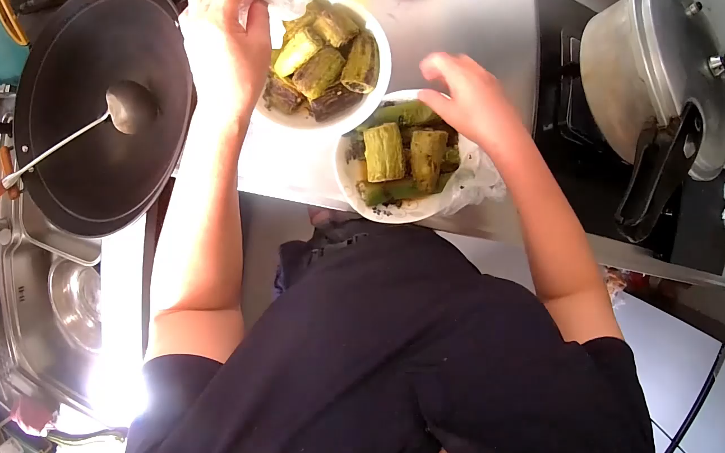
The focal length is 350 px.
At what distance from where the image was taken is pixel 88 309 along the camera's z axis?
722mm

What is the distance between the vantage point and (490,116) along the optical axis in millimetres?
326

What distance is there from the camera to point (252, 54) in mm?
235

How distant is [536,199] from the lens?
0.327 m

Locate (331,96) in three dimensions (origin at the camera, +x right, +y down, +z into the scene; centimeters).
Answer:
(-3.8, -17.5, 44.0)

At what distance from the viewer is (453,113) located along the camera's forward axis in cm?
34.7

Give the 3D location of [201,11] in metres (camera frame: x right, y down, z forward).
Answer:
(-0.122, -0.172, 0.212)

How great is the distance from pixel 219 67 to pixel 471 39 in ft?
1.504

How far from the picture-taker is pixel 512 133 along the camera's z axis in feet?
1.070

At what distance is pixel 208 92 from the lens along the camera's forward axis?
0.247m

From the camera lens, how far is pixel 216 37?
0.216 m

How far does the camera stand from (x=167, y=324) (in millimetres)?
264

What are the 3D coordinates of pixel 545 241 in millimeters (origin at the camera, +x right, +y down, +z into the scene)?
(195, 18, 327)
